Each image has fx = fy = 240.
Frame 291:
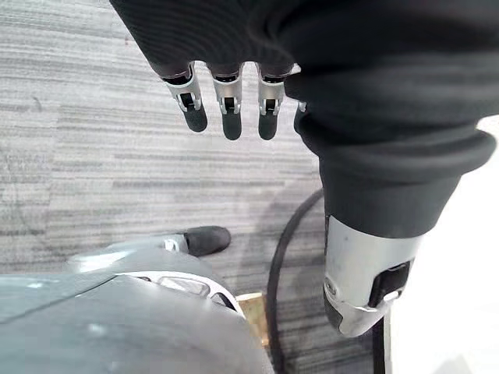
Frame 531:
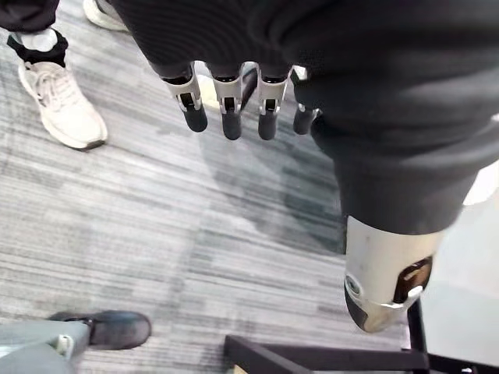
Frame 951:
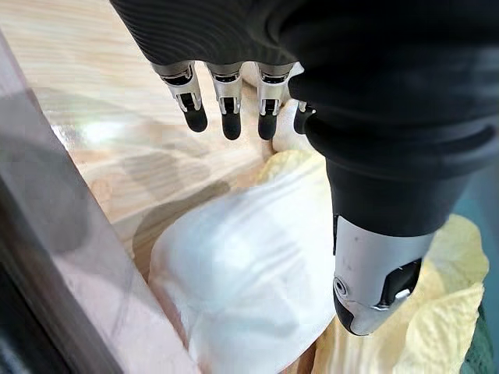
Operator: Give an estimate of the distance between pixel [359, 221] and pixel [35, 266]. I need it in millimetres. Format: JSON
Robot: {"result_mm": 123}
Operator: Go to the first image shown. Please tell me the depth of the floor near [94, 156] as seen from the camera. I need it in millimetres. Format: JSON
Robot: {"result_mm": 536}
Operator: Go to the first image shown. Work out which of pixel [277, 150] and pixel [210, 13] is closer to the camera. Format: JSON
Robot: {"result": "pixel [210, 13]"}
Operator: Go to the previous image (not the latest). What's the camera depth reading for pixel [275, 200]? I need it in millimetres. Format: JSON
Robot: {"result_mm": 755}
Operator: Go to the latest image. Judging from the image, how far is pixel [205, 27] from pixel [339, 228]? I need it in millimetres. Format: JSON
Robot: {"result_mm": 77}
